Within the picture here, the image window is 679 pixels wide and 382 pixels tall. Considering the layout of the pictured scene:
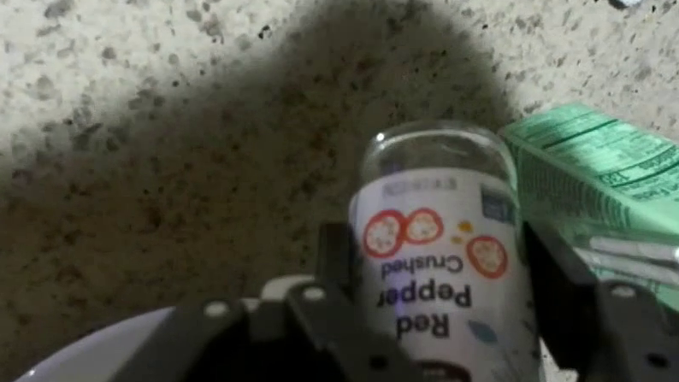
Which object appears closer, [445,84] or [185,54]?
[185,54]

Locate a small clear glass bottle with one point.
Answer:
(441,267)

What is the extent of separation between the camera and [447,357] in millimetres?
129

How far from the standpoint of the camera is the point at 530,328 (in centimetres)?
14.2

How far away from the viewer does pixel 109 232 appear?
239 mm

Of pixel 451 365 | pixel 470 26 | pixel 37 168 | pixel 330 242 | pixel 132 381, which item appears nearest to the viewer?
pixel 132 381

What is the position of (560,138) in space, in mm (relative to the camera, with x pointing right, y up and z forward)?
(90, 22, 260)

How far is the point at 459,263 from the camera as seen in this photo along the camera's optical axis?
0.461ft

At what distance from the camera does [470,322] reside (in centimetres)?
13.4

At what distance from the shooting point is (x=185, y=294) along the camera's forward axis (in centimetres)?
26.1

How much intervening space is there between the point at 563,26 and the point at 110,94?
0.188 m

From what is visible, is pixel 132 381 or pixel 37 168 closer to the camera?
pixel 132 381

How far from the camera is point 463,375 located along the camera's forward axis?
12.7cm

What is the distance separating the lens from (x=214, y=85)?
23.0cm

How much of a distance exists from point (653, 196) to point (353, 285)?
12.0 centimetres

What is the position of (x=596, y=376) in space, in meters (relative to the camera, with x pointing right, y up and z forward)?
(0.046, -0.034, 0.116)

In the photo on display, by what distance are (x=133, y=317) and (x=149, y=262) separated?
1.03 inches

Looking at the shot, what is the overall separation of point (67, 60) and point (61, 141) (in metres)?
0.029
